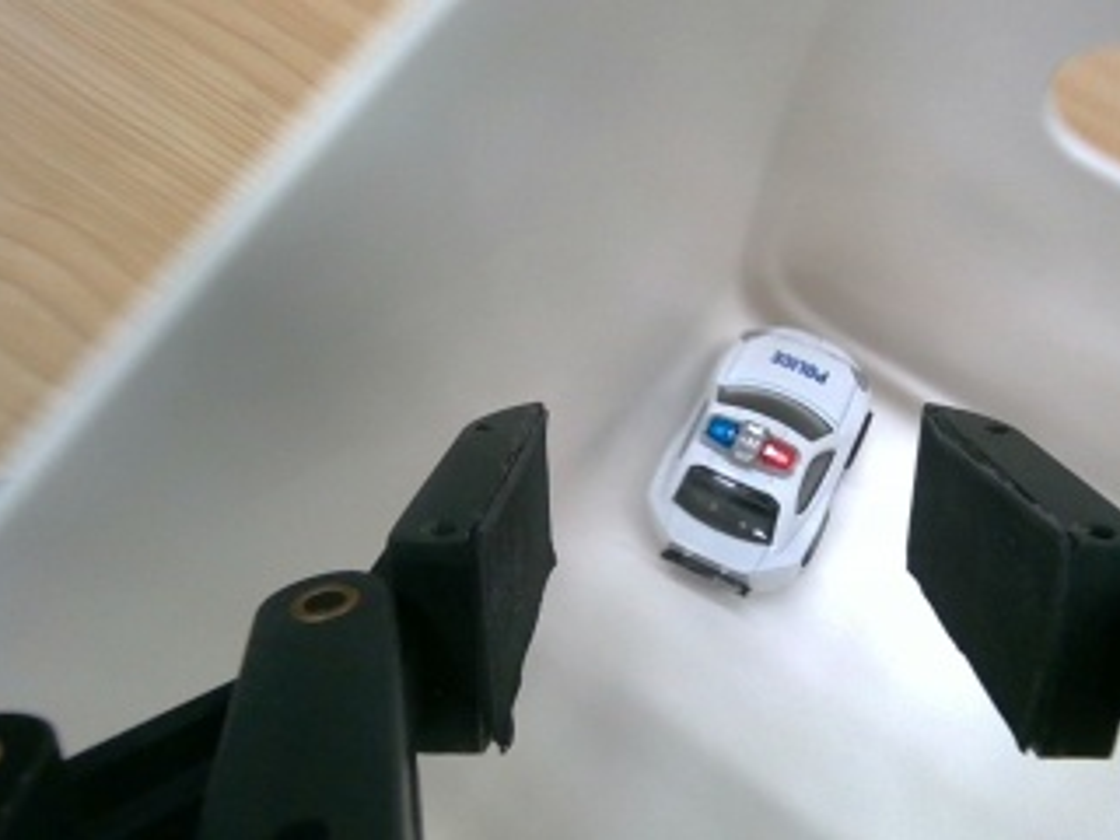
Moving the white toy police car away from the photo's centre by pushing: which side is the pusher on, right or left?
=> left
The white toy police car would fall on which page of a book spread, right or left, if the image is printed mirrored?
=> left
